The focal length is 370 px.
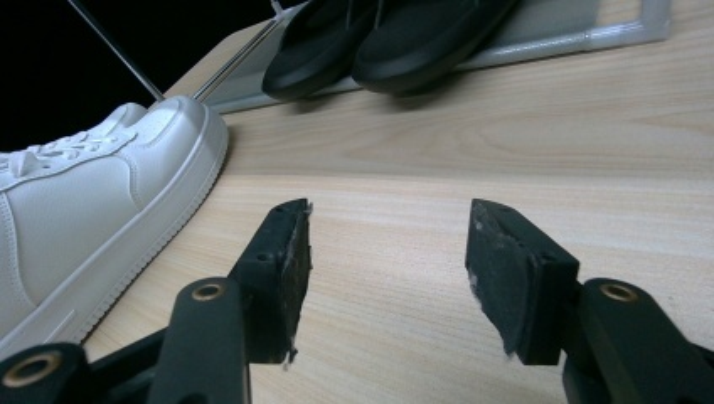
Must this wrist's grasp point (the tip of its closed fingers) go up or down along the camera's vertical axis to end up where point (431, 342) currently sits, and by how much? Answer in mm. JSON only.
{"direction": "down", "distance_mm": 45}

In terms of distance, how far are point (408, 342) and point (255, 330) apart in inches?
3.36

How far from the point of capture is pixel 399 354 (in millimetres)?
142

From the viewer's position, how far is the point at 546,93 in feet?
0.661

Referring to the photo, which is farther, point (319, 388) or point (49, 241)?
point (49, 241)

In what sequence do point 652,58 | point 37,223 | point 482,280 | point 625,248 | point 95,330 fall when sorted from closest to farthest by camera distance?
point 482,280, point 625,248, point 652,58, point 37,223, point 95,330

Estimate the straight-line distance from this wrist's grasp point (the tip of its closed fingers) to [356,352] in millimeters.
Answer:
66

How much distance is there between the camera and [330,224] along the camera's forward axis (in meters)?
0.210

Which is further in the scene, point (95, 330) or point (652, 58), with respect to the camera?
point (95, 330)

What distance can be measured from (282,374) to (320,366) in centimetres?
1.9

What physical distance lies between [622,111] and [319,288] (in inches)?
6.59

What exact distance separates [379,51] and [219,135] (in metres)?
0.167

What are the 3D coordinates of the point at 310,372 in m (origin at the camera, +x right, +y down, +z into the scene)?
(-0.019, 0.072, 0.154)

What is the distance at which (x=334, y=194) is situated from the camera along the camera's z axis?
22.6 centimetres

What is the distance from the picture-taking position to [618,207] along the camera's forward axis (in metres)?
0.141

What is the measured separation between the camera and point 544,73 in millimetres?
212

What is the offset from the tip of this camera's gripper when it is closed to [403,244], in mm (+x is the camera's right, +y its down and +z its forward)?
(14, 12, 64)

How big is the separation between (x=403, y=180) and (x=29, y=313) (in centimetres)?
23.4

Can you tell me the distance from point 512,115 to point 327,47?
0.161 m

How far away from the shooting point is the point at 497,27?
25.0 cm

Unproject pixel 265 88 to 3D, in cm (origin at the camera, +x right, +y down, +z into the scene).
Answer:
(-7.7, -9.7, 30.9)

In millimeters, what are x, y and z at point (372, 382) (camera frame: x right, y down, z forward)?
(7, 69, 139)

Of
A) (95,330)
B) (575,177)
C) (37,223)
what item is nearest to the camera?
(575,177)

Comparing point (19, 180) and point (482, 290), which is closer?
point (482, 290)

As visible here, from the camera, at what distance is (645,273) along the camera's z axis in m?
0.122

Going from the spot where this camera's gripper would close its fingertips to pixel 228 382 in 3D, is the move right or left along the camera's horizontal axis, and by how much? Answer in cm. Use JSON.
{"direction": "left", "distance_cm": 2.6}

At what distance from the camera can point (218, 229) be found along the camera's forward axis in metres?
0.261
